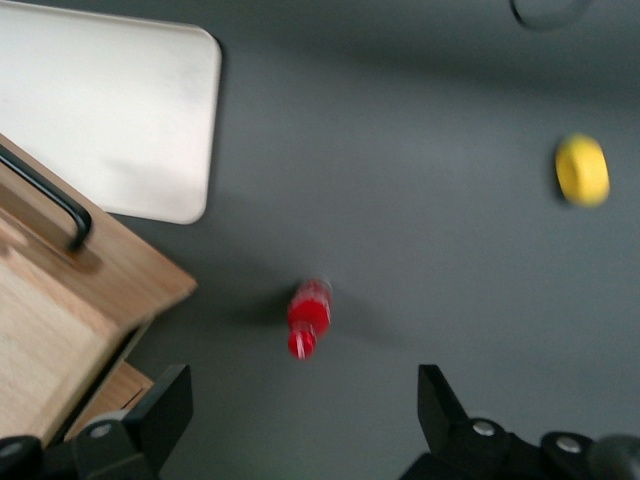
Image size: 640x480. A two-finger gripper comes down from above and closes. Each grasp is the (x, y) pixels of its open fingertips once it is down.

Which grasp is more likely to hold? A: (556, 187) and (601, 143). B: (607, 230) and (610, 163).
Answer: A

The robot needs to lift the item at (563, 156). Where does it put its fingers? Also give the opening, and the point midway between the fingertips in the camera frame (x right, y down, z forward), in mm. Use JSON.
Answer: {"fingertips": [[548, 175], [610, 168]], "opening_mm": 82, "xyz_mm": [339, -92, 508]}

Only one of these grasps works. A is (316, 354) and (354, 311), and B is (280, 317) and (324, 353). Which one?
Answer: B

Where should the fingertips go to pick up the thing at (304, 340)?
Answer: [[282, 324], [327, 334]]

